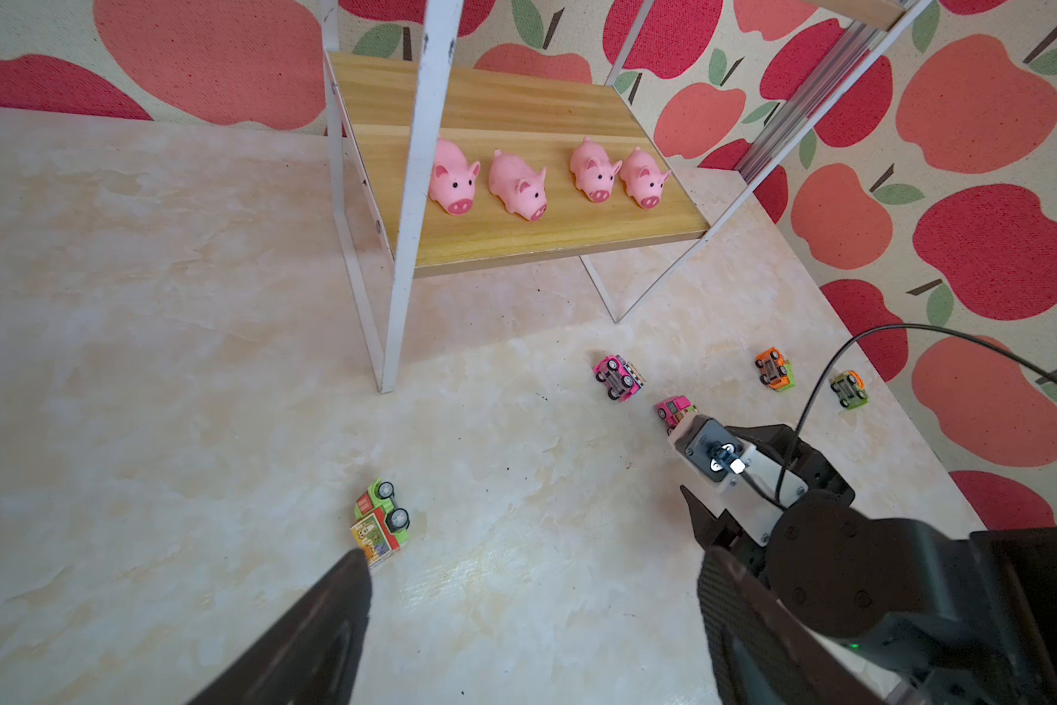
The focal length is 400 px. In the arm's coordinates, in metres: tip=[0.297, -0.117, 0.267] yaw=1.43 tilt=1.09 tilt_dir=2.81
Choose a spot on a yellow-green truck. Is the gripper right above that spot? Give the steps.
Yellow-green truck: pixel (379, 526)
Going straight down, the gripper lands at: (420, 606)
Gap right in the picture ≈ -0.039 m
Gap up in the picture ≈ 0.044 m
Picture right, in the arm's axes = (cos(yaw), sin(yaw)) = (cos(1.43), sin(1.43)) = (0.140, 0.990)
Picture up, in the arm's axes = (-sin(yaw), cos(yaw)) = (-0.990, 0.140)
Move = gap right × picture right + gap up × picture up = -0.039 × (0.140, 0.990) + 0.044 × (-0.990, 0.140) = (-0.049, -0.032) m
Goal = tip + move = (0.297, -0.117) + (-0.049, -0.032) = (0.248, -0.149) m
Distance to move = √((-0.049)² + (-0.032)²) = 0.059 m
Lined up (within 0.02 m)? 0.059 ≥ 0.02, so no
